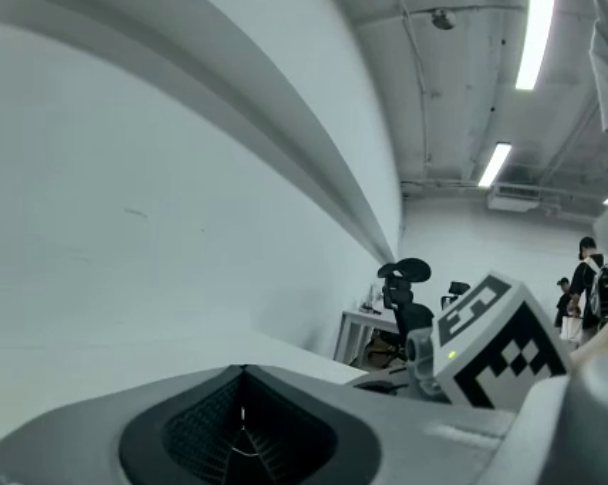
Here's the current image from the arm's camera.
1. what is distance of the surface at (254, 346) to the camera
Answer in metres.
Estimated at 0.560 m.
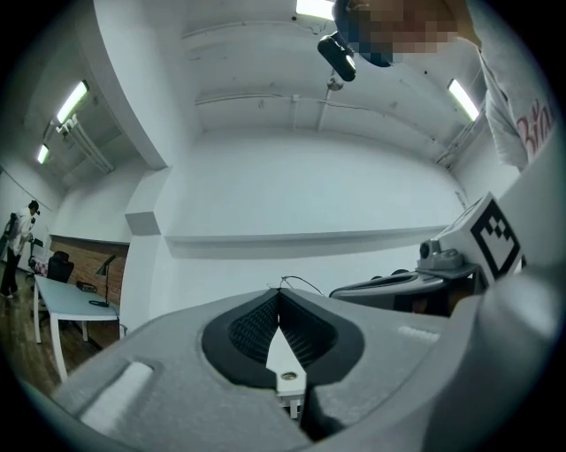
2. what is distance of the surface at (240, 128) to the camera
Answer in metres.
Estimated at 1.625 m.
